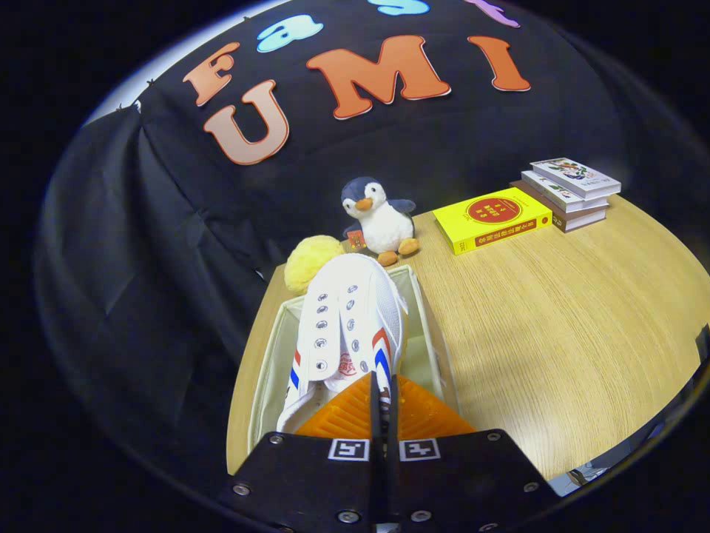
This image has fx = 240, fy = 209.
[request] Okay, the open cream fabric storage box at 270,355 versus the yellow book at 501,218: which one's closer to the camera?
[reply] the open cream fabric storage box
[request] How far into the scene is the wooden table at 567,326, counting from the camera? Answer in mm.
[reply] 250 mm
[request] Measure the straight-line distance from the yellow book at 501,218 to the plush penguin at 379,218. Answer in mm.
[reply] 281 mm
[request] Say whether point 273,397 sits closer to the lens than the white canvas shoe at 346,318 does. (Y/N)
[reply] N
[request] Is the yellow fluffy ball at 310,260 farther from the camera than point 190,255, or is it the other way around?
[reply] point 190,255
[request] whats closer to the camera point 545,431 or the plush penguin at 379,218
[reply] point 545,431
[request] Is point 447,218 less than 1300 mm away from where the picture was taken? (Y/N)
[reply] Y
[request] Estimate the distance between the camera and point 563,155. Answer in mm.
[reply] 533 mm
